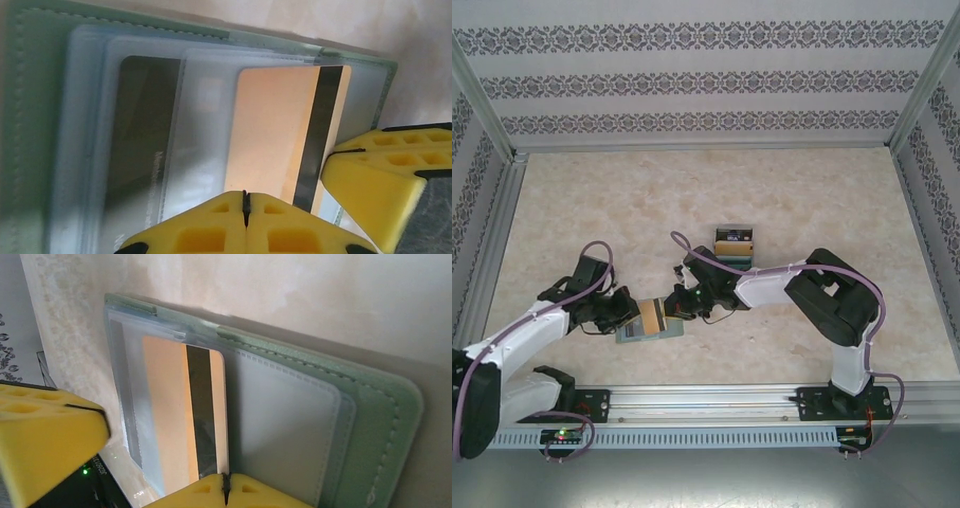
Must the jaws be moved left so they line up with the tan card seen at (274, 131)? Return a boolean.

false

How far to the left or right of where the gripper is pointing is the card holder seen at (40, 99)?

The left/right gap between the gripper fingers and the card holder seen at (40, 99) measures 52 mm left.

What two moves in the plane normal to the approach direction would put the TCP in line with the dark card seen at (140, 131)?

The gripper is lined up with the dark card seen at (140, 131) once it moves 31 mm left and 22 mm up.

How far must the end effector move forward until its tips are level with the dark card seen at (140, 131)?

Moving straight along its axis, the tool tip reaches the level of the dark card seen at (140, 131) after 7 mm.

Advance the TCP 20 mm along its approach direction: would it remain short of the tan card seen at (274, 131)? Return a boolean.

true

